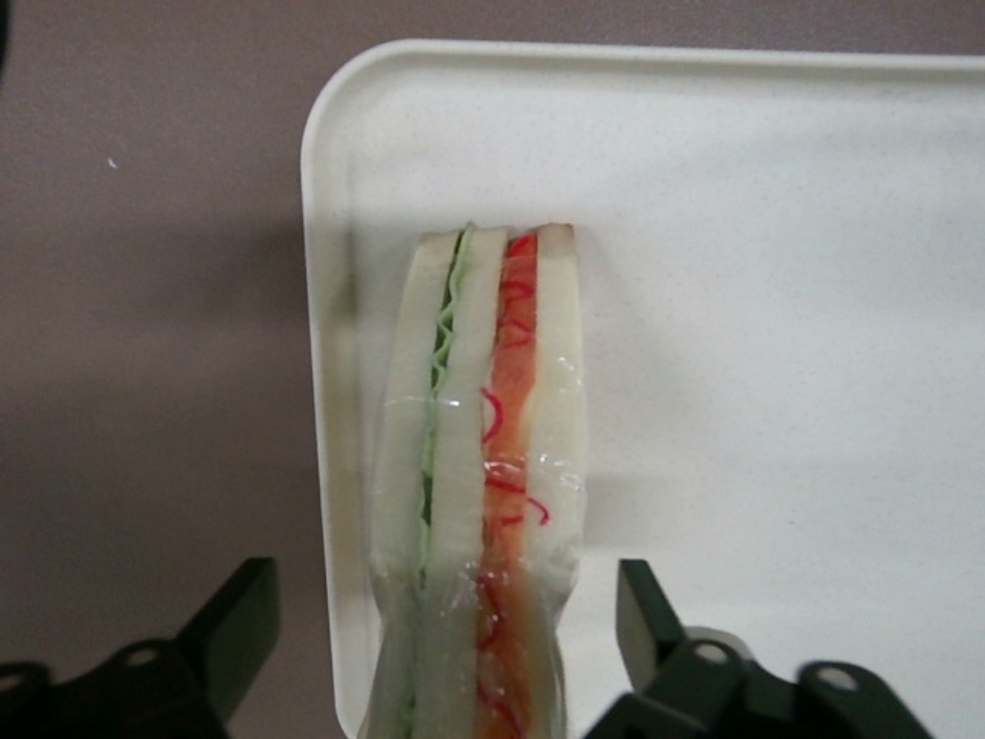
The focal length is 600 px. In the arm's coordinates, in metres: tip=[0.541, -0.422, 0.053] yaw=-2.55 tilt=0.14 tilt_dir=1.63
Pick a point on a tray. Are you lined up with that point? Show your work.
Tray: at (770, 308)
Where the gripper would land: (452, 568)
Gap right in the image ≈ 0.096 m
Gap up in the image ≈ 0.063 m
Image right, in the arm's axes = (cos(yaw), sin(yaw)) = (cos(-2.55), sin(-2.55)) = (-0.830, -0.558)
Image up, in the arm's axes = (-sin(yaw), cos(yaw)) = (0.558, -0.830)
Move = gap right * image right + gap up * image up = 0.096 * (-0.830, -0.558) + 0.063 * (0.558, -0.830) = (-0.045, -0.106) m
Target = tip + move = (0.541, -0.422) + (-0.045, -0.106) = (0.496, -0.528) m
Distance to move = sqrt((-0.045)^2 + (-0.106)^2) = 0.115 m
Lined up (within 0.02 m)? 0.115 >= 0.02, so no
